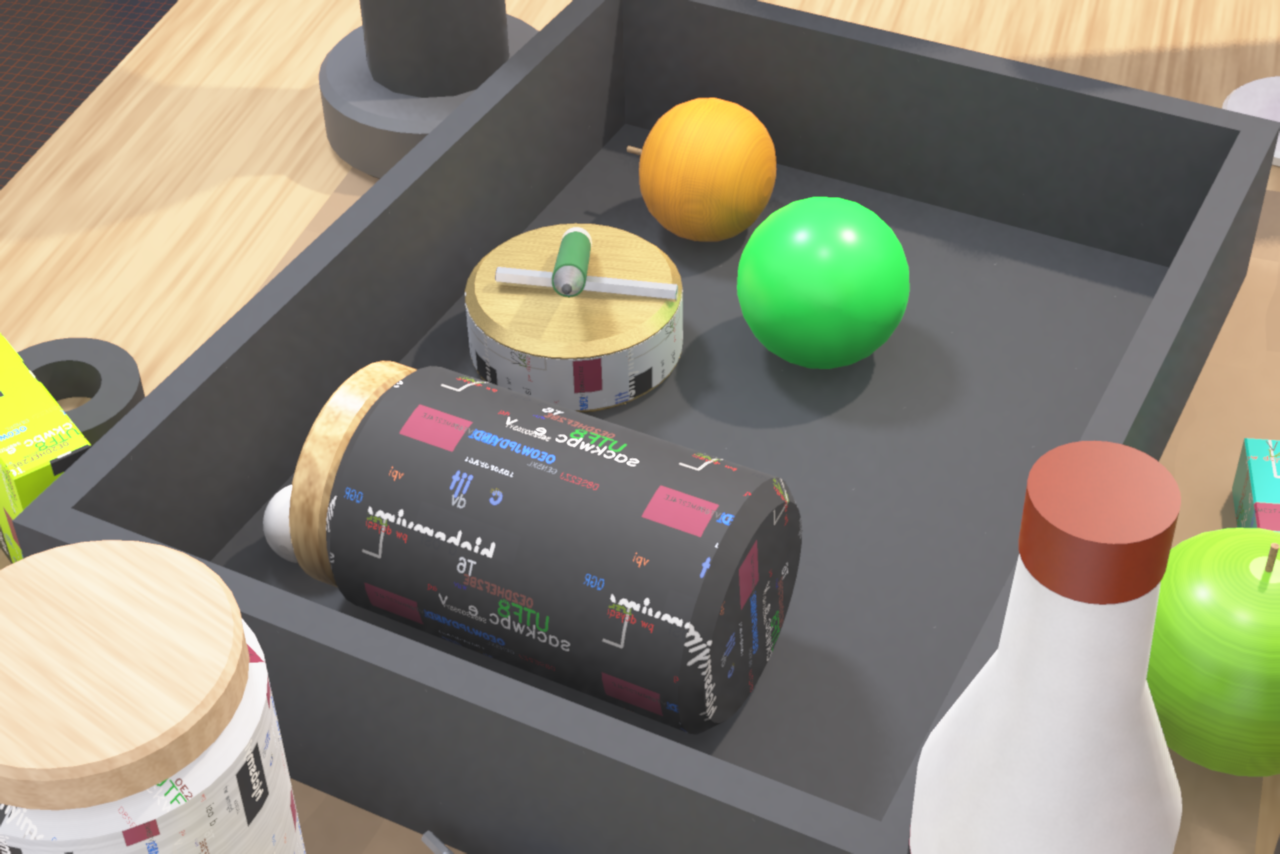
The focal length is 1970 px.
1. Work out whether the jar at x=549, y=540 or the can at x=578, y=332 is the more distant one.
The can
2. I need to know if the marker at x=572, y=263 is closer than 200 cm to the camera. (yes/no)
Yes
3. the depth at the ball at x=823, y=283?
73.3 cm
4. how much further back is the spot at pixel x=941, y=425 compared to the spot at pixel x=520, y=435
12.9 cm
